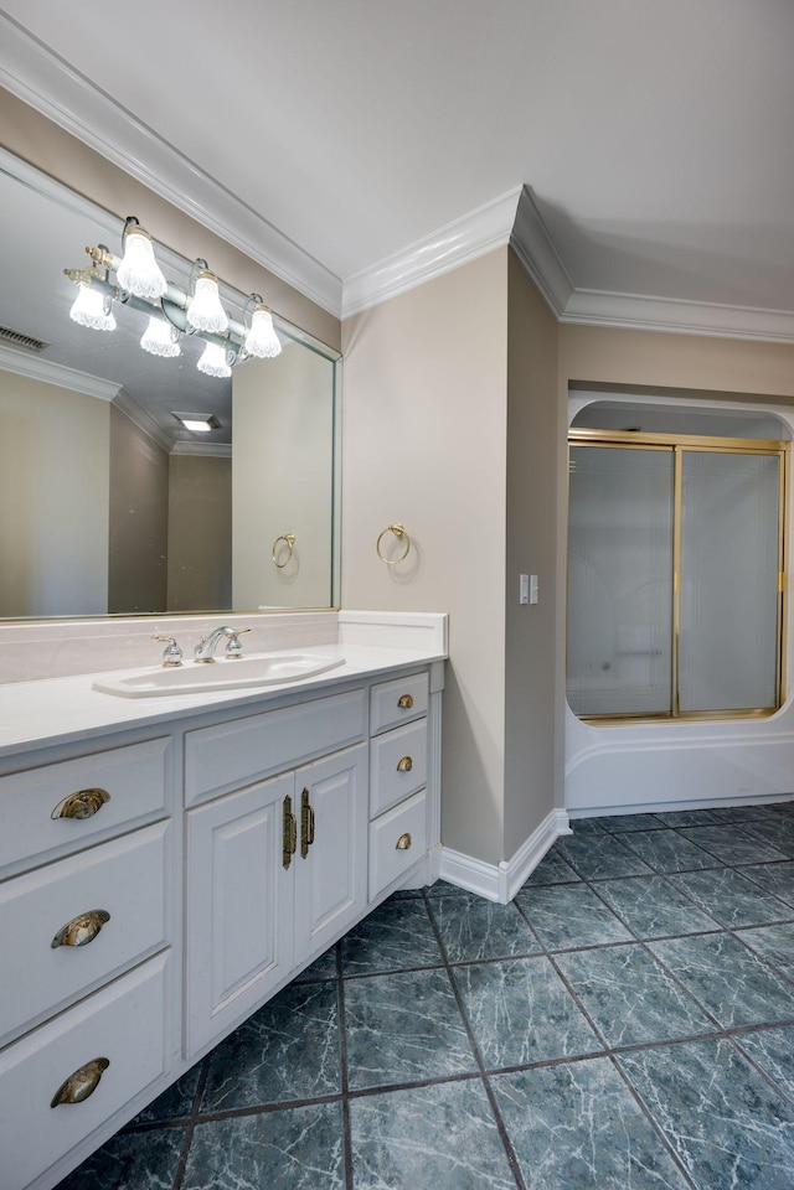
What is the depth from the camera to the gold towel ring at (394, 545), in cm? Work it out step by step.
Edges: (394, 523), (394, 567)
Actual span across the line of sight ≈ 17.1 cm
Span in the image = 567 - 523 = 44 px
Focal length ≈ 480 px
Distance from the camera = focal length · actual span / span in the image = 480 · 17.1 / 44 = 186.5 cm
